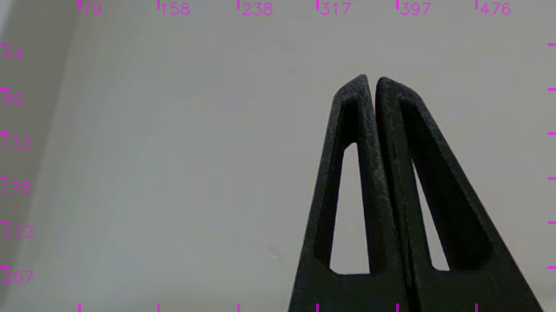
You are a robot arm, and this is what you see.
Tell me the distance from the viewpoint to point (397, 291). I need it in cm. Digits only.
7.8
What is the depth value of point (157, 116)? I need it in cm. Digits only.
31.6
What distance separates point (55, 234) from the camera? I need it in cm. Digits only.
28.9
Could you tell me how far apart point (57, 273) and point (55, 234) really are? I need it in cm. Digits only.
2.0
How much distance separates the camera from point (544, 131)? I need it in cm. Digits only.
28.9
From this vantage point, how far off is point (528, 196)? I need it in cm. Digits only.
27.3
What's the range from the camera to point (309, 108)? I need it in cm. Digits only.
30.9
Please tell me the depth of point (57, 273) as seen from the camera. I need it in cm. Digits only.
28.0
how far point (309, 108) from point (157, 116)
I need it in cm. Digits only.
8.3
